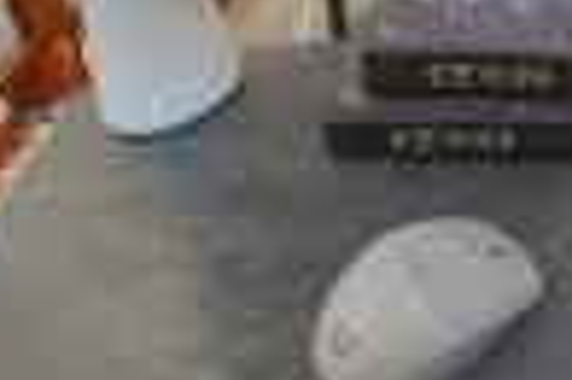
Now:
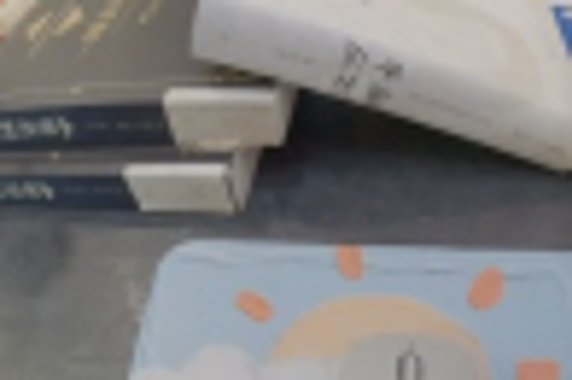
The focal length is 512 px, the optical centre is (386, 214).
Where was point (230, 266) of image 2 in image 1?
out of view
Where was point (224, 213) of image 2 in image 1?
out of view
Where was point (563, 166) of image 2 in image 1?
out of view
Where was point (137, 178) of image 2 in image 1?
out of view
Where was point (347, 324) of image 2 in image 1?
out of view
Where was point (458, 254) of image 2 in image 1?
out of view
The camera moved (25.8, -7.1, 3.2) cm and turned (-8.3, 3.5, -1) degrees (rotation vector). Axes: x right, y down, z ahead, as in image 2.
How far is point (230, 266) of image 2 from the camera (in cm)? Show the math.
Same point in image 1: out of view, so can't triangulate
Depth by eye: about 24.5 cm
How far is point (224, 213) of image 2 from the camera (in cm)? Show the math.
Same point in image 1: out of view, so can't triangulate
Depth by eye: about 26.6 cm
